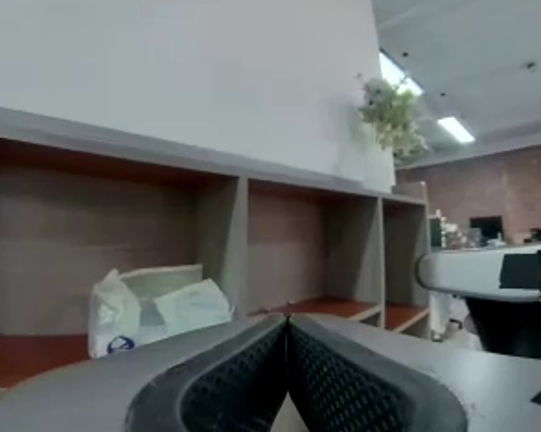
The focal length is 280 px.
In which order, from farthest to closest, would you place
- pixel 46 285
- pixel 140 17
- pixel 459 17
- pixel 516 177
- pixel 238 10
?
pixel 516 177
pixel 459 17
pixel 238 10
pixel 140 17
pixel 46 285

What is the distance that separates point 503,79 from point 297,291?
10.379 ft

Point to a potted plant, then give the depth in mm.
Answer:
[391,113], 624 mm

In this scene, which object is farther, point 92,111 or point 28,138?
point 92,111

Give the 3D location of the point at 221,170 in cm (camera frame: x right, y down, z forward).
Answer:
(-5.5, -5.1, 30.7)

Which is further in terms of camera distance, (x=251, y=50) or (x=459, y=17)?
(x=459, y=17)

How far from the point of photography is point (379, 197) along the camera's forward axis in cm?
51.7

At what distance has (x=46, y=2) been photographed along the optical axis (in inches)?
10.69

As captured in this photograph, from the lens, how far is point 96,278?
33.4 cm

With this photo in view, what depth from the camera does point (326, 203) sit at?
58.5 cm

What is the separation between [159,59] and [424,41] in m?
2.360

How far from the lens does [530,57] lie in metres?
1.720

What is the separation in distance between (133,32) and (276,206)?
395mm

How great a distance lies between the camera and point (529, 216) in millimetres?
3012

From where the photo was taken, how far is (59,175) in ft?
0.989

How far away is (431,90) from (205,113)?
290.7 cm

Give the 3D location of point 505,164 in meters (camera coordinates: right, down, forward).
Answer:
(3.343, -0.637, 3.170)

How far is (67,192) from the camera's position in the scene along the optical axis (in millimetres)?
311
